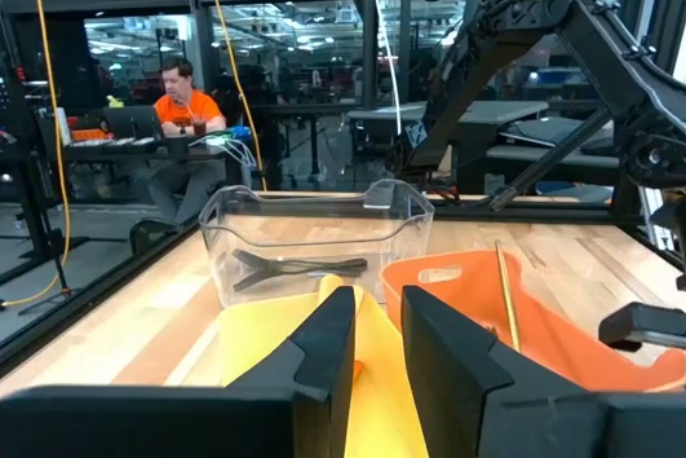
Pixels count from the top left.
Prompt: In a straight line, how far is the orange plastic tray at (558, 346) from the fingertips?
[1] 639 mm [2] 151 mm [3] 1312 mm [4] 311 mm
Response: 4

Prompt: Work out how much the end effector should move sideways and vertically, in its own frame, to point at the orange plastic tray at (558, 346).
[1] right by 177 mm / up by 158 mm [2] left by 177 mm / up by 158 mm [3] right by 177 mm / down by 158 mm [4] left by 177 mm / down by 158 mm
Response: 3

